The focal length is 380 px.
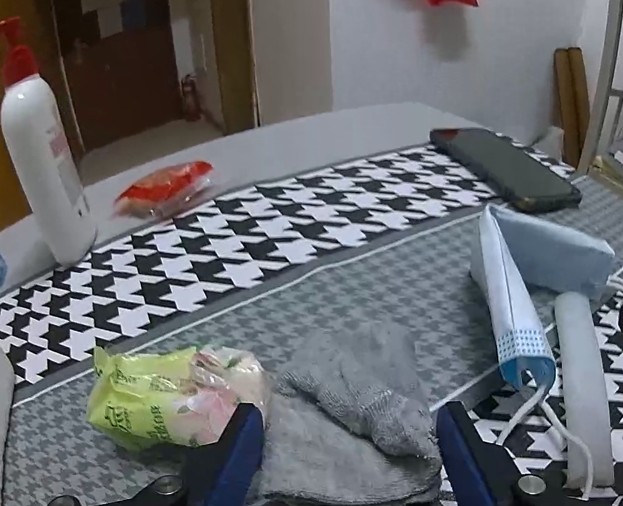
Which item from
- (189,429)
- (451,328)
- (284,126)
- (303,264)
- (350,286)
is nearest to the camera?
(189,429)

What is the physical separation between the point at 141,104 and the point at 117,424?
12.542 ft

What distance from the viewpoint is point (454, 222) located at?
0.853 feet

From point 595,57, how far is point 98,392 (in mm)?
2539

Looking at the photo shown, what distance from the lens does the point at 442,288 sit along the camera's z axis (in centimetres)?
20.5

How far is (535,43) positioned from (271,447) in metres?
2.13

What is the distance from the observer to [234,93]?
8.348 feet

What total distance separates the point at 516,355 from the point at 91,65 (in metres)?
3.87

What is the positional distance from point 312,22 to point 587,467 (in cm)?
144.8

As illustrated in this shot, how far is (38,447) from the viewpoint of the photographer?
0.14 meters

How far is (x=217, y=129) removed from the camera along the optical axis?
3.03m

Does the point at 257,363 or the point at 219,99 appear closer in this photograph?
the point at 257,363

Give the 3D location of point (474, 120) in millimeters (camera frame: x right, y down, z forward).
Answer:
(739, -644, 1610)

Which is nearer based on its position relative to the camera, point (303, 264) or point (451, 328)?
point (451, 328)

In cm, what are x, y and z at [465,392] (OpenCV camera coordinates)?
(6.7, 6.0, 15.0)

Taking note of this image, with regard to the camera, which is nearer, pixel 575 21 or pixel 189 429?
pixel 189 429

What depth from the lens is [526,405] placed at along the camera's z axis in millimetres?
119

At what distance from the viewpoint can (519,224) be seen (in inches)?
7.03

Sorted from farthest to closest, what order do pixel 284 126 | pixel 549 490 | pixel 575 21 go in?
pixel 575 21 > pixel 284 126 > pixel 549 490

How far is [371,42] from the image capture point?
1.21m

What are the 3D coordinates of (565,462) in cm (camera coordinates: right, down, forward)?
(10.3, 8.2, 11.4)

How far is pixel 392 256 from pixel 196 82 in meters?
3.63

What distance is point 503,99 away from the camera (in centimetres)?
161.0
